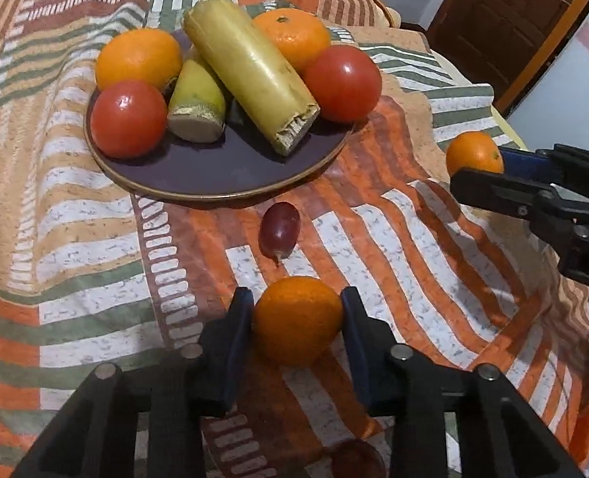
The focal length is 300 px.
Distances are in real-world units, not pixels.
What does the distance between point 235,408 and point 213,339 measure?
0.039 meters

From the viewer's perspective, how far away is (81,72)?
0.496 feet

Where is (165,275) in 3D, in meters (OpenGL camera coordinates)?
(-0.059, -0.017, -0.127)

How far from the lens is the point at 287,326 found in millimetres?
101

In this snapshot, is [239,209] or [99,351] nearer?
[99,351]

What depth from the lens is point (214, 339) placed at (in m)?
0.088

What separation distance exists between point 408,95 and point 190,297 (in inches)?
8.29

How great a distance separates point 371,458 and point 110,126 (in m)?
0.194

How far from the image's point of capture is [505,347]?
0.415ft

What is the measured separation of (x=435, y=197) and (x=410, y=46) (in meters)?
0.237

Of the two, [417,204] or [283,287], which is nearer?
[283,287]

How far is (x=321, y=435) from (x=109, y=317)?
105 millimetres

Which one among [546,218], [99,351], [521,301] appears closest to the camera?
[546,218]

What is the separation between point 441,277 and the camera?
0.147 m

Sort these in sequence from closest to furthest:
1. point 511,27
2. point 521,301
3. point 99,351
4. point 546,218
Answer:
point 546,218 < point 99,351 < point 521,301 < point 511,27

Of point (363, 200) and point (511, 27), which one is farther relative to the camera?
point (511, 27)

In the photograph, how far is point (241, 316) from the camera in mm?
100

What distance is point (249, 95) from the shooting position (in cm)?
14.3

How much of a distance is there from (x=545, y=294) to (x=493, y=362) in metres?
0.073

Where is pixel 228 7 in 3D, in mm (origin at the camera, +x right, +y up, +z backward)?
(-39, 134, -131)

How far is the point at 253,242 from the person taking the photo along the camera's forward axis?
143 mm

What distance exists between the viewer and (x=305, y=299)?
103 millimetres

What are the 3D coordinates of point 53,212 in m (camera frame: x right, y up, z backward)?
(-0.130, 0.012, -0.120)
